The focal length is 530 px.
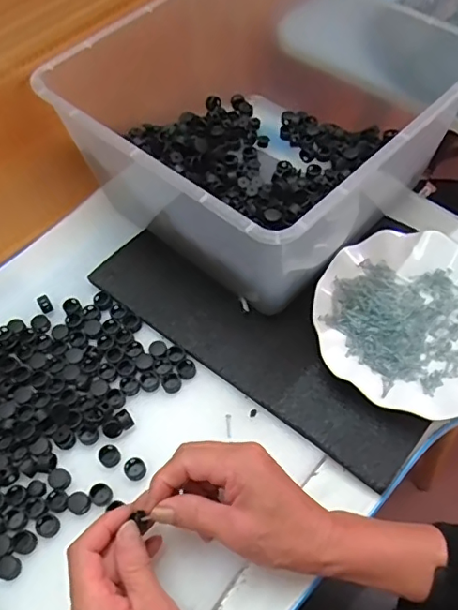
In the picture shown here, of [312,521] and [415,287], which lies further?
[415,287]

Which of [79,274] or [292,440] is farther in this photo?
[79,274]

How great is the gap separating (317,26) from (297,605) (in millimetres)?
599

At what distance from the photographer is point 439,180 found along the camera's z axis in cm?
157.1

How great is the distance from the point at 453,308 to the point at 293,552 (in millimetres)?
272

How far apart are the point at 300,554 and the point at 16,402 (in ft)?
0.912

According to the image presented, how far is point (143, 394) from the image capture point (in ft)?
1.525

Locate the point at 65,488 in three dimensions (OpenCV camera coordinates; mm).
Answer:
(-133, 150, 419)

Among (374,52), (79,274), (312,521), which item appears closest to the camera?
(312,521)

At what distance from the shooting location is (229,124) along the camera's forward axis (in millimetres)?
635

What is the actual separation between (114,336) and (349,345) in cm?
21.6

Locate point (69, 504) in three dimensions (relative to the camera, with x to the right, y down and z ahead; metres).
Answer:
(-0.127, 0.161, 0.411)

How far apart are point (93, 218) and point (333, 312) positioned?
0.295m

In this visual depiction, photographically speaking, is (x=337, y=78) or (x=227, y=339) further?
(x=337, y=78)

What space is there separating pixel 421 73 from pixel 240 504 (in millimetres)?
493

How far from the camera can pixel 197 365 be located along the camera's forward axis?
0.478 meters

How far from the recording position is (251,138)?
630mm

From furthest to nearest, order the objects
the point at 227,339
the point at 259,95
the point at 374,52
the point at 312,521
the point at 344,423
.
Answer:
the point at 259,95 → the point at 374,52 → the point at 227,339 → the point at 344,423 → the point at 312,521

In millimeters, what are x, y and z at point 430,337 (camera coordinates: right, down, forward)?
(180, 30, 469)

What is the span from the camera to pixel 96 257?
0.556 metres

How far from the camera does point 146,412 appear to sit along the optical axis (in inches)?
17.99

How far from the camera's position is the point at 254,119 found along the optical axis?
650 mm

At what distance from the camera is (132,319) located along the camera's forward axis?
508 mm
